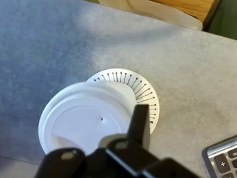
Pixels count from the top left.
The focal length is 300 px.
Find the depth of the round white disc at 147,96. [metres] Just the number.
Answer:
0.377
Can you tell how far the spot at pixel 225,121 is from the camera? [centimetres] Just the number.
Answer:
37.3
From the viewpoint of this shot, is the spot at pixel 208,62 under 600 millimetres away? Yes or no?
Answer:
Yes.
